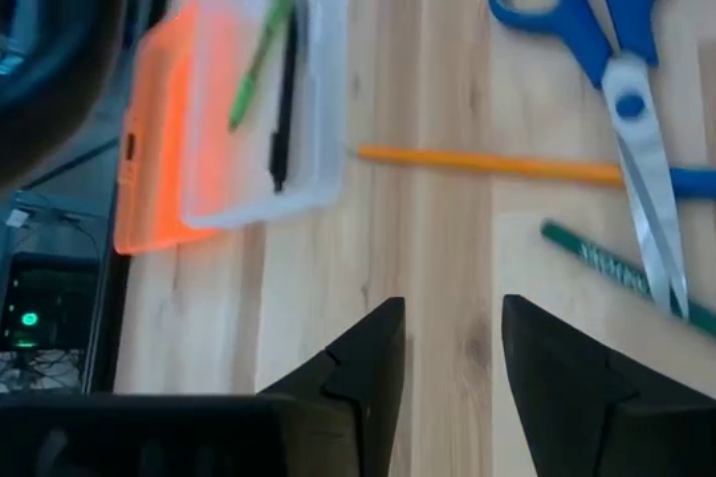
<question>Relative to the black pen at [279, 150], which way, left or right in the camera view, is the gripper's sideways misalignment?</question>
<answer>right</answer>
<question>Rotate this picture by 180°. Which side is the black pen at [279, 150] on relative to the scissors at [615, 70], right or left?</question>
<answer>right</answer>
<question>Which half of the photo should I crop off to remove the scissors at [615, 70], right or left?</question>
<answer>right</answer>
